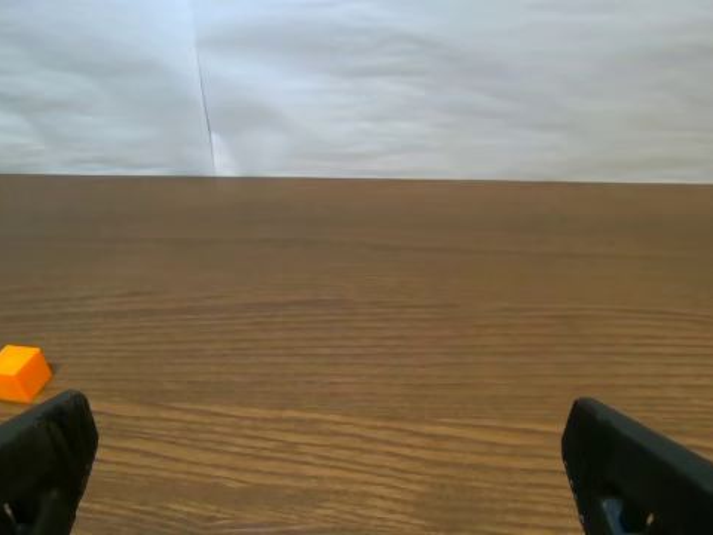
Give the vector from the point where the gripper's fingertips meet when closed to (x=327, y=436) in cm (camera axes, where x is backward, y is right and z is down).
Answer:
(-19.7, -1.3, 7.3)

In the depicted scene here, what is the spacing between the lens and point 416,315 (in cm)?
39.5

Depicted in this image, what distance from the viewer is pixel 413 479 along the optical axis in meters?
0.270

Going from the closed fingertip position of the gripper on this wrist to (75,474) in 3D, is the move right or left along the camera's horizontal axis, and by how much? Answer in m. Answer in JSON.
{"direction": "left", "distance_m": 0.048}

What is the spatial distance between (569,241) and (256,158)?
0.382m

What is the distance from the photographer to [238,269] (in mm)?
448

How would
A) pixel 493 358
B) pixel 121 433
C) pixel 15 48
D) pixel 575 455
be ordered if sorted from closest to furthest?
pixel 575 455 < pixel 121 433 < pixel 493 358 < pixel 15 48

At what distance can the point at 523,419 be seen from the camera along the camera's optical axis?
1.007ft

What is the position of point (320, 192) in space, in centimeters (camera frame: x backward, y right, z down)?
(-59.0, -4.5, -9.1)

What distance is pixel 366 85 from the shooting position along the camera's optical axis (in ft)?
1.855

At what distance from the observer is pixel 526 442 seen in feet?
0.961

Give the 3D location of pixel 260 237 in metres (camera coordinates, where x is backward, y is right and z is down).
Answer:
(-0.501, -0.100, -0.032)

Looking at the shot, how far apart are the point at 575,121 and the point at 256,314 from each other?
0.434 m

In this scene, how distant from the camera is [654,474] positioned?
0.249ft

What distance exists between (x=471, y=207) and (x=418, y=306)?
198mm

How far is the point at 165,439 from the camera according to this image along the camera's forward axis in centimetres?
29.0

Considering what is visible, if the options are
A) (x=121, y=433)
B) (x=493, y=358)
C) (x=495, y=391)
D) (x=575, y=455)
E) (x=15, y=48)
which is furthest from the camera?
(x=15, y=48)

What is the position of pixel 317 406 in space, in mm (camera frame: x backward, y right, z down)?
(-313, -26, 90)

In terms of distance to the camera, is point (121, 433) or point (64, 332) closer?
point (121, 433)

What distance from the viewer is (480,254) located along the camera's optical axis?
0.472 metres

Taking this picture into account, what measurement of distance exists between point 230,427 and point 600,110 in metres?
0.527

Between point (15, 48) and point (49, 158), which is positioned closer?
point (15, 48)

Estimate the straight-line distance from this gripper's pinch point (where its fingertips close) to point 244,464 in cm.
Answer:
20.7

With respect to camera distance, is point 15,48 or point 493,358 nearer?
point 493,358

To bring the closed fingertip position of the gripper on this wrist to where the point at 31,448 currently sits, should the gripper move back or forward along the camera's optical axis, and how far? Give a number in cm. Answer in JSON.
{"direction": "back", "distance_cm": 2.4}

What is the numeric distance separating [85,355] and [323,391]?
0.601 ft

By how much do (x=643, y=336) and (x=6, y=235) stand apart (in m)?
0.618
